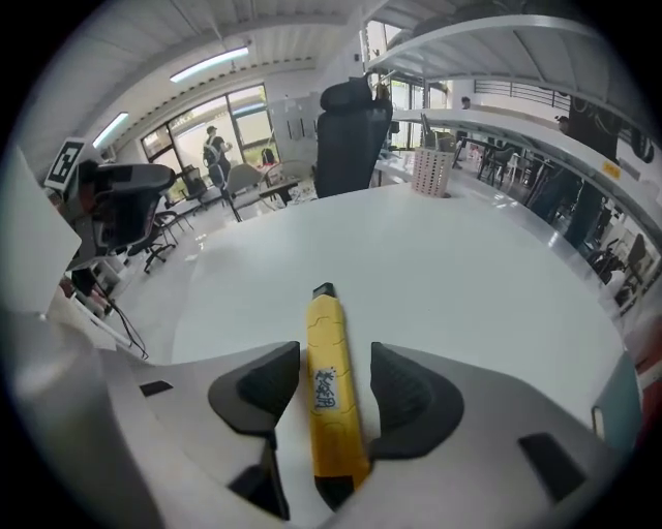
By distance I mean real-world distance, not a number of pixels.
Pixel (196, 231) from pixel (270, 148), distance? 339.7 cm
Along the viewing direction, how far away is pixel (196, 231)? 239.9 cm
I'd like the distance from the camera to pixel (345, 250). 20.4 cm
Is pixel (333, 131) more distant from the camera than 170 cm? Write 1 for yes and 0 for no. 0
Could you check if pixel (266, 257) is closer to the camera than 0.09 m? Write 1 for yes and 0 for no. 0
